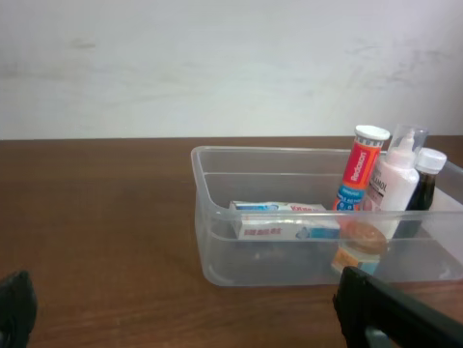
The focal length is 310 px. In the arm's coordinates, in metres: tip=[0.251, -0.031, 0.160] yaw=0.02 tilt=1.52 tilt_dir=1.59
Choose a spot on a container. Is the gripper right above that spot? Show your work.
Container: pixel (247, 174)
Where the gripper would land: below the image
Error right in the image ≈ 0.081 m
Error up in the image ≈ 0.269 m
Image right, in the arm's axes = (cos(yaw), sin(yaw)) = (cos(0.02), sin(0.02)) = (1.000, 0.020)
Image up, in the arm's axes = (-sin(yaw), cos(yaw)) = (-0.020, 1.000)
Move = error right × image right + error up × image up = 0.081 × (1.000, 0.020) + 0.269 × (-0.020, 1.000) = (0.076, 0.271) m
Target = tip + move = (0.251, -0.031) + (0.076, 0.271) = (0.327, 0.240) m
Distance to move = √(0.076² + 0.271²) = 0.281 m
Lined up (within 0.02 m)? 0.281 ≥ 0.02, so no
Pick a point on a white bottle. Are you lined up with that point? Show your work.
White bottle: pixel (394, 179)
Where the gripper would land: below the image
Error right in the image ≈ 0.239 m
Error up in the image ≈ 0.235 m
Image right, in the arm's axes = (cos(yaw), sin(yaw)) = (cos(0.02), sin(0.02)) = (1.000, 0.020)
Image up, in the arm's axes = (-sin(yaw), cos(yaw)) = (-0.020, 1.000)
Move = error right × image right + error up × image up = 0.239 × (1.000, 0.020) + 0.235 × (-0.020, 1.000) = (0.234, 0.240) m
Target = tip + move = (0.251, -0.031) + (0.234, 0.240) = (0.485, 0.209) m
Distance to move = √(0.234² + 0.240²) = 0.335 m
Lined up (within 0.02 m)? 0.335 ≥ 0.02, so no
